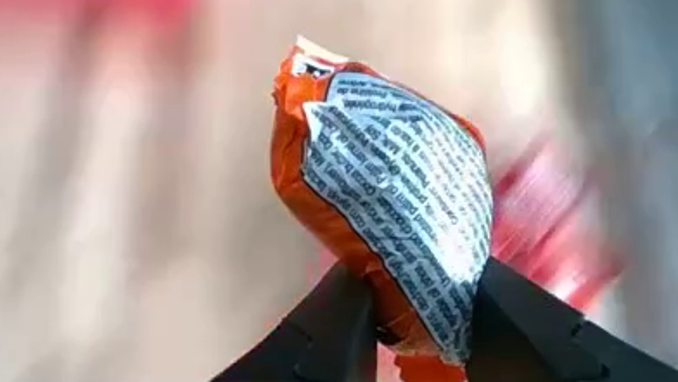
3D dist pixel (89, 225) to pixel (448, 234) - 30.9 cm.
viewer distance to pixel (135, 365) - 32.5 cm.
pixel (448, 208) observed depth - 8.9 cm.
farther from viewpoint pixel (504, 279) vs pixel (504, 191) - Pixel (504, 191).
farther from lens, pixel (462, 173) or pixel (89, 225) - Pixel (89, 225).
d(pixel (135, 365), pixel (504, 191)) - 29.5 cm.
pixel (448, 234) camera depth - 8.7 cm.
